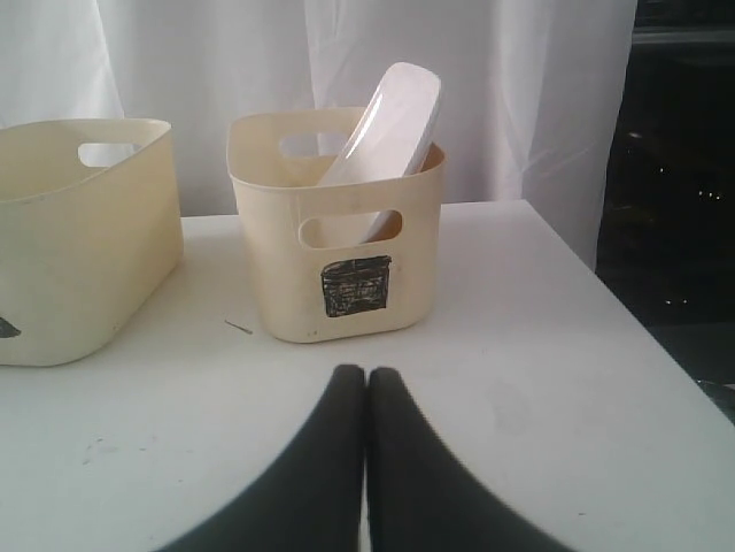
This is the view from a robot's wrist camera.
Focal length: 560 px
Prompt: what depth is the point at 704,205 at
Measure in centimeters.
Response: about 167.1 centimetres

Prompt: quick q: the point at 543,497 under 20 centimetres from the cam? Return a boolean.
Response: false

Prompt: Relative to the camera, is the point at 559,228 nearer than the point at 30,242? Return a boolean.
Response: false

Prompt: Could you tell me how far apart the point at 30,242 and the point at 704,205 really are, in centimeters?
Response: about 177.1 centimetres

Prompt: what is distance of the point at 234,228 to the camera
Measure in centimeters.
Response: about 69.1 centimetres

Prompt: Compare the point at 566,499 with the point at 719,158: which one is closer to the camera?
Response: the point at 566,499

